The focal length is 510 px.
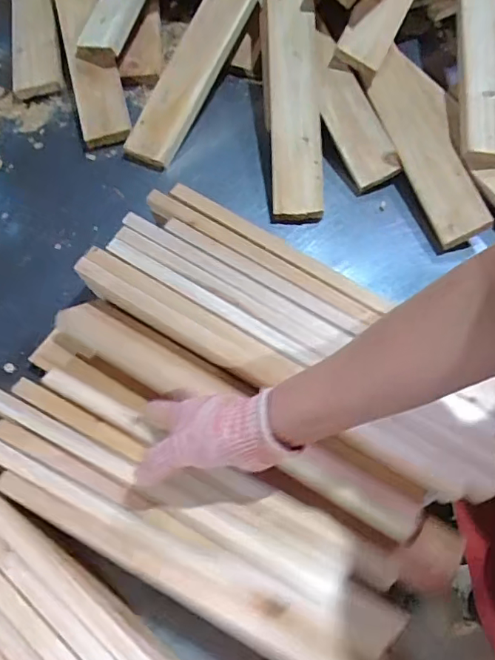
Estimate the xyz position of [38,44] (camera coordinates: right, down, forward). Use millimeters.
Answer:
(-341, -476, 893)

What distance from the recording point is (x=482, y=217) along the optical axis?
648 millimetres

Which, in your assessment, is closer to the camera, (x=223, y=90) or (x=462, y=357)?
(x=462, y=357)

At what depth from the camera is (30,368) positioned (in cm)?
65.6

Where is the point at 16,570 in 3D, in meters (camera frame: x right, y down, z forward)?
(-0.207, 0.219, 0.484)

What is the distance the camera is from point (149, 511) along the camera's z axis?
19.42 inches

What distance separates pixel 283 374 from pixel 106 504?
21.6 centimetres

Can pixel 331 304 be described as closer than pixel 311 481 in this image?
No

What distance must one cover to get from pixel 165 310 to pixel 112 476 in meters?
0.189

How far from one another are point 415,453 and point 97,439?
324 mm

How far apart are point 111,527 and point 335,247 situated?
0.442 metres

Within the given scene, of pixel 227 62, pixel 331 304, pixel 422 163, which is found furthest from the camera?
pixel 227 62

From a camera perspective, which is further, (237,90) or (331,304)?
(237,90)

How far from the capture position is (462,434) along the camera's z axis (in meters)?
0.499

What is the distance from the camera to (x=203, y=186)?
29.84 inches

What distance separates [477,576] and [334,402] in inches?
20.24

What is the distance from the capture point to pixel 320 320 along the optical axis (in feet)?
1.870

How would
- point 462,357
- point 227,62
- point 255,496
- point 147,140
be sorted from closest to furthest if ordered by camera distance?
point 462,357
point 255,496
point 147,140
point 227,62

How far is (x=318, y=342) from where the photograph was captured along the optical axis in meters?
0.559

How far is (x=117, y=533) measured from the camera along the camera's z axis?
19.24 inches

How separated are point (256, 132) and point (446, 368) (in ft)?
1.936

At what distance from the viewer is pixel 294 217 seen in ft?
2.346

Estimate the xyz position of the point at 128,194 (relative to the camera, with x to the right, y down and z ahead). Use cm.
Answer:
(-17.2, -20.1, 78.0)
